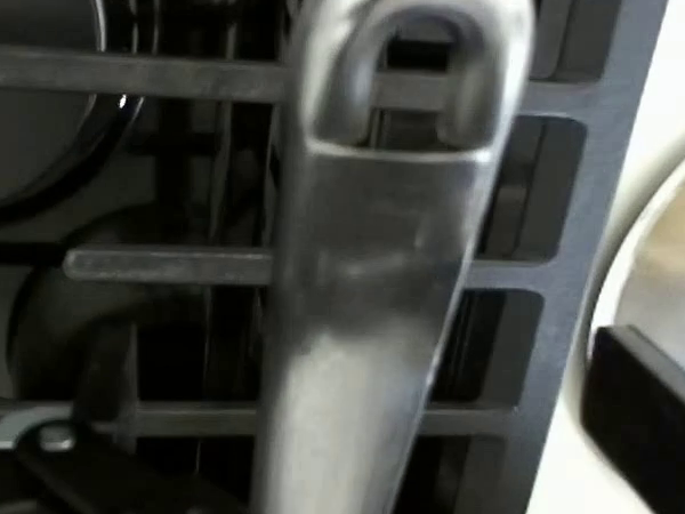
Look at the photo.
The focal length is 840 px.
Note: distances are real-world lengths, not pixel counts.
The estimated distance from the spot at column 243, row 271 to the spot at column 459, row 465 is 103mm.
Of the spot at column 243, row 271 and the spot at column 317, row 96, the camera is closer to the spot at column 317, row 96.
The distance from the camera to the spot at column 494, row 10 is 102mm.
The depth at the spot at column 175, row 91 is 201mm.
